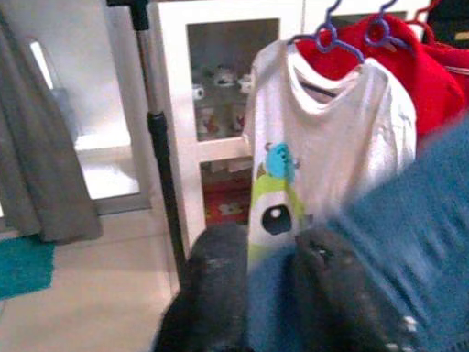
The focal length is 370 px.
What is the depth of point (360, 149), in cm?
63.4
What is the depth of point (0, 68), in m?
1.049
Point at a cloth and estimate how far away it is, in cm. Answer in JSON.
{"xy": [324, 148], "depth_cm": 67.4}
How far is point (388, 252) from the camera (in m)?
0.101
